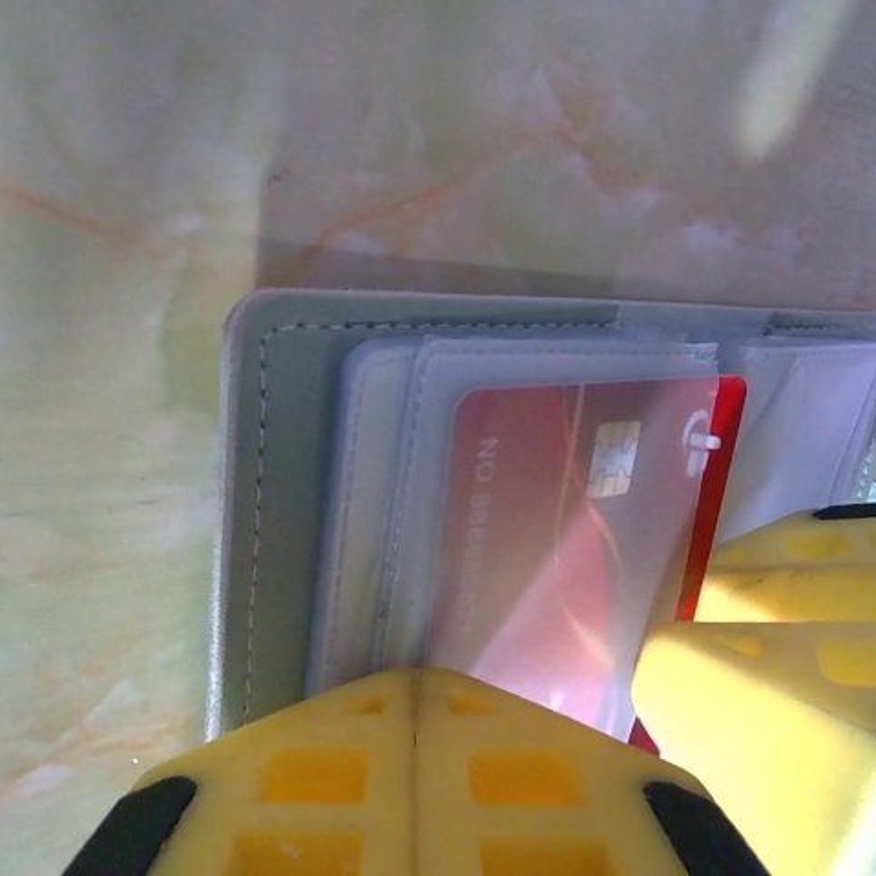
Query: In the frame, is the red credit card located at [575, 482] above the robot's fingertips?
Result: yes
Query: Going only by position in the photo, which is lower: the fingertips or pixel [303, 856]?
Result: pixel [303, 856]
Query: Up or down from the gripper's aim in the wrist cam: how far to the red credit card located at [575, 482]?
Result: up: 0.019 m
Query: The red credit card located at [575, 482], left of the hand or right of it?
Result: right
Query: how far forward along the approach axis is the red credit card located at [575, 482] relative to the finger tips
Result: approximately 0.015 m
